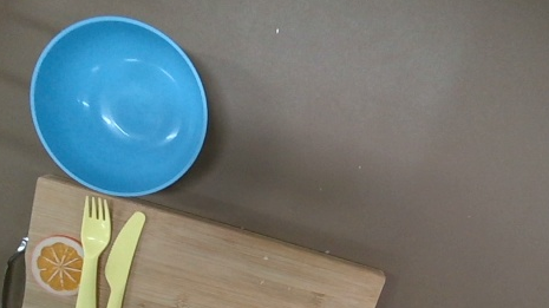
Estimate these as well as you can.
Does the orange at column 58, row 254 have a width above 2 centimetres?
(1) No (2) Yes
(2) Yes
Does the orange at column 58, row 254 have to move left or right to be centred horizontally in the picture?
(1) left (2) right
(2) right
